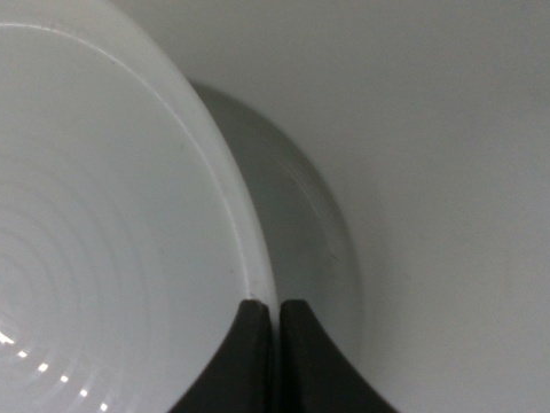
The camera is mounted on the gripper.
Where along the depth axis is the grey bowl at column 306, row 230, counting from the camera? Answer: 19.8 centimetres
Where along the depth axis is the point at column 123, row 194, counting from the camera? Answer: 13.2 centimetres
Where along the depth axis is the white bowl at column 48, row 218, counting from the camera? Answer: 13.6 centimetres
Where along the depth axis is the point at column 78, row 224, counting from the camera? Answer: 13.5 centimetres
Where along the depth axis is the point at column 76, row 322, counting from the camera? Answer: 13.7 centimetres
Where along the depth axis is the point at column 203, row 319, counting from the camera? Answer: 13.3 centimetres
